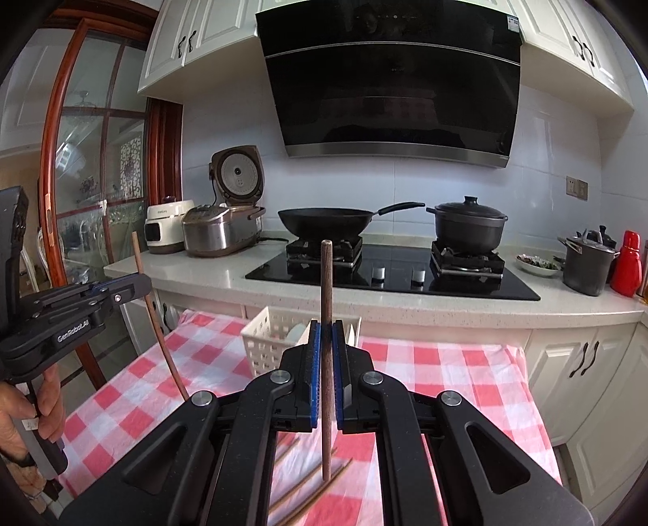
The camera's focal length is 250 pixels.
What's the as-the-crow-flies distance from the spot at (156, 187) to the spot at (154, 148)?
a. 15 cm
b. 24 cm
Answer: b.
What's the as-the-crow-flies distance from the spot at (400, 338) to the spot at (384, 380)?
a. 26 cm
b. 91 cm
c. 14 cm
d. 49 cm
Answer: d.
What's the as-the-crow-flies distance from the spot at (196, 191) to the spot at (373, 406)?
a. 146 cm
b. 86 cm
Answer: a.
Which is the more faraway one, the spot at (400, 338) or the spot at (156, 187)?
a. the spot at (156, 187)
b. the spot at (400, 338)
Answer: a.
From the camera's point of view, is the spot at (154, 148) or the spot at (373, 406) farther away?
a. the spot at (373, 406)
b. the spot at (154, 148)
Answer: b.
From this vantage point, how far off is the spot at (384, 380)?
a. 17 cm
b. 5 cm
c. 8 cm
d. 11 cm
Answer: c.
